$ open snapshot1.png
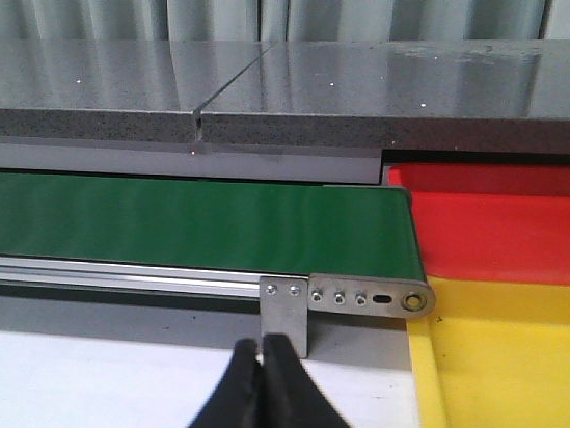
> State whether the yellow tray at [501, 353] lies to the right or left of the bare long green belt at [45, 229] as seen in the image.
right
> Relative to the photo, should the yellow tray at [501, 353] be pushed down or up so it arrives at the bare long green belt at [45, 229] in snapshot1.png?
up
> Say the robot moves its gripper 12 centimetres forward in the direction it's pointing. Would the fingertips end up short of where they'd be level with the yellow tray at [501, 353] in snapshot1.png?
yes
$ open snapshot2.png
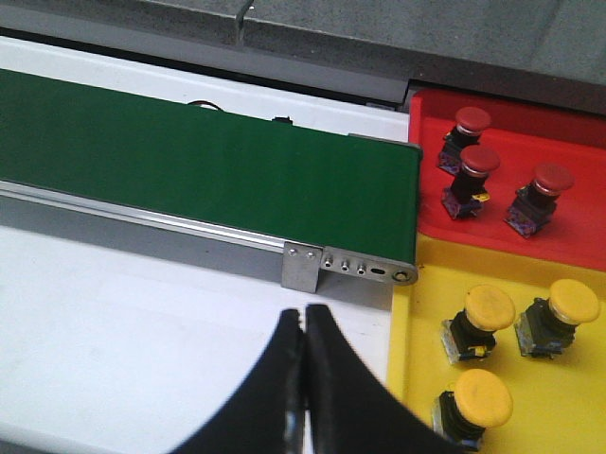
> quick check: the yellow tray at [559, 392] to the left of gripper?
no
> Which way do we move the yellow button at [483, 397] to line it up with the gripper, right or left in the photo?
left
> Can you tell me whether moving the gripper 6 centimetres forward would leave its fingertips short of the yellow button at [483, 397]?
yes
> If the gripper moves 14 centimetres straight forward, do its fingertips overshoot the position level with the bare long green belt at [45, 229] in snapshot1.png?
no
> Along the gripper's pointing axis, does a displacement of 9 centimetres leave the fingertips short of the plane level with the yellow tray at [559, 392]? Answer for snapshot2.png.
yes
